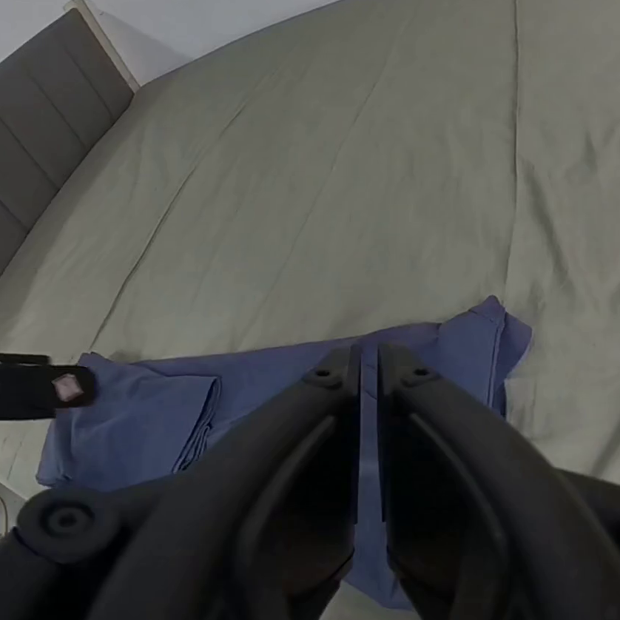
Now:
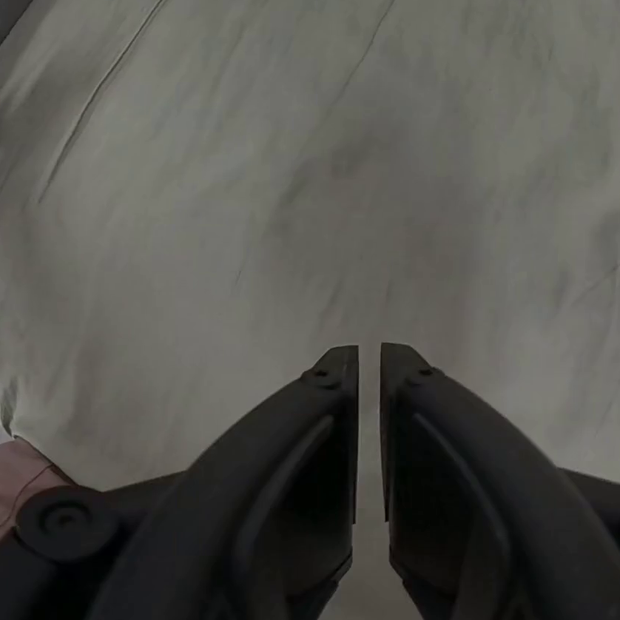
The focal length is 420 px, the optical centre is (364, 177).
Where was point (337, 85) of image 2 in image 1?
[274, 277]
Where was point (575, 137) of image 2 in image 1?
[404, 288]
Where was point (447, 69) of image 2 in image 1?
[334, 260]
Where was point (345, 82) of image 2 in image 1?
[278, 275]
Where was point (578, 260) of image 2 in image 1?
hidden
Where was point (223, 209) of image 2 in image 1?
[211, 355]
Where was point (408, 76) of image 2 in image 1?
[312, 267]
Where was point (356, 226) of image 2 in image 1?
[283, 356]
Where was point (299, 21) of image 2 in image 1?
[251, 236]
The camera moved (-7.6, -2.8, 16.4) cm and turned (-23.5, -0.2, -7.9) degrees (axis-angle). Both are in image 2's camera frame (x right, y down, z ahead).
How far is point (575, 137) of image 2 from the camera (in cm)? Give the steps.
Match in image 1: (404, 288)
Lens distortion: too large to triangulate
Depth by eye ≈ 19.9 cm
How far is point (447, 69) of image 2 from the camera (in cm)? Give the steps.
Match in image 1: (334, 260)
Lens distortion: small
Without the rotation = (334, 260) rotated by (23.5, 0.2, 7.9) degrees = (336, 81)
Parallax in x = 336 - 447 = -111 px
Pixels from centre = 336 - 364 = -28 px
Depth = (focal length * move right - pixels from centre * move ahead) / parallax = (420 * (-7.6) - (-28) * 16.4) / (-111) = (-3192 - (-459.2)) / (-111) = -2732.8 / (-111) = 24.6 cm
